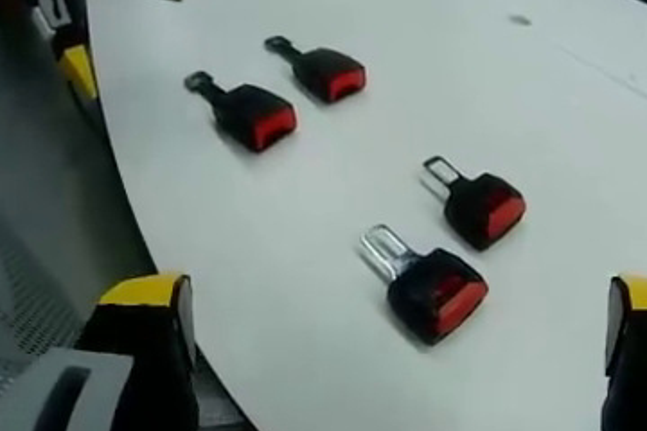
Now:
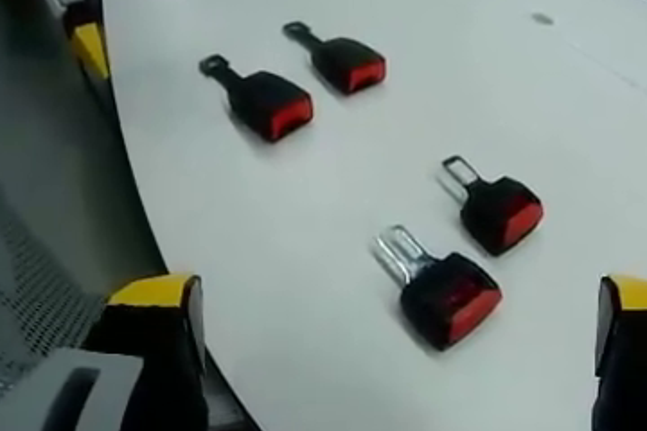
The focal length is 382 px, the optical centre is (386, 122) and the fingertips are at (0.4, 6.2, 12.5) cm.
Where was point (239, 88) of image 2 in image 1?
[224, 102]
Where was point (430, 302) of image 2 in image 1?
[417, 298]
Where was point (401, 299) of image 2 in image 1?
[388, 295]
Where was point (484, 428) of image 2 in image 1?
[479, 420]
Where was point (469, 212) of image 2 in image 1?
[452, 209]
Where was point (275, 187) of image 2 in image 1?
[262, 196]
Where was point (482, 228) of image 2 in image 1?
[465, 224]
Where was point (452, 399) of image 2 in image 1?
[443, 393]
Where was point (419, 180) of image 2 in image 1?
[402, 181]
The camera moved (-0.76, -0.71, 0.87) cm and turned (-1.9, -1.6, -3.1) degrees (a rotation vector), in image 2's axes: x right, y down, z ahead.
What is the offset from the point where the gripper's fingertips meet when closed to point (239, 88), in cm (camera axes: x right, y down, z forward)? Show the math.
In image 1: (224, 102)
Lens distortion: small
Corrected for the turn = (224, 102) rotated by (1.9, 1.6, 3.1) degrees = (238, 81)
Parallax in y = 81 − 88 = -7 px, too small to triangulate
Depth ≈ 32.7 cm
Right of the camera ≈ -13.2 cm
Down from the camera ≈ -3.1 cm
Offset = (right, down, depth) − fingertips = (-13.2, -3.1, 32.7) − (0.4, 6.2, 12.5) = (-13.6, -9.3, 20.2) cm
Between the fingers? no
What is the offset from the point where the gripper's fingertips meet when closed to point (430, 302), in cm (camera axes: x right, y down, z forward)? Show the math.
In image 1: (417, 298)
Lens distortion: too large to triangulate
Depth ≈ 20.3 cm
Right of the camera ≈ 2.6 cm
Down from the camera ≈ 10.5 cm
Offset = (right, down, depth) − fingertips = (2.6, 10.5, 20.3) − (0.4, 6.2, 12.5) = (2.2, 4.3, 7.8) cm
Between the fingers? no
